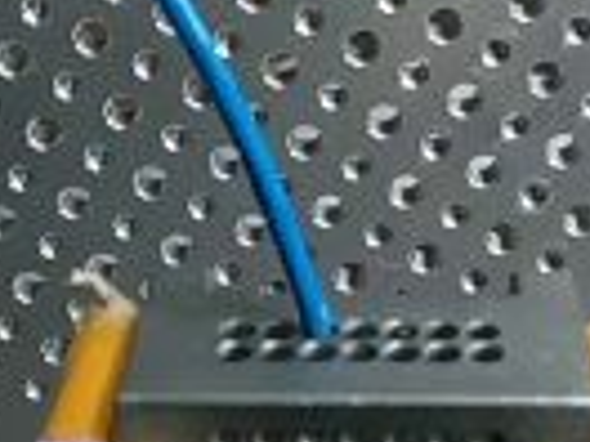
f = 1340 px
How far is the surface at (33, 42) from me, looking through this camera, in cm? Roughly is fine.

32 centimeters

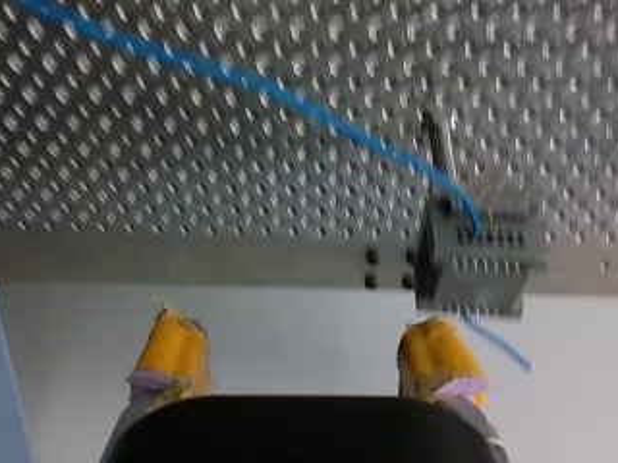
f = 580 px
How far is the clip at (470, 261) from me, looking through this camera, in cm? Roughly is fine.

23 centimeters

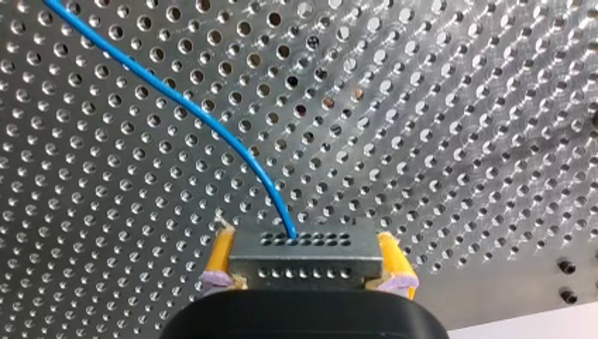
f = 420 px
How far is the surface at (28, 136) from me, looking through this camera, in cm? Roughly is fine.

30 centimeters

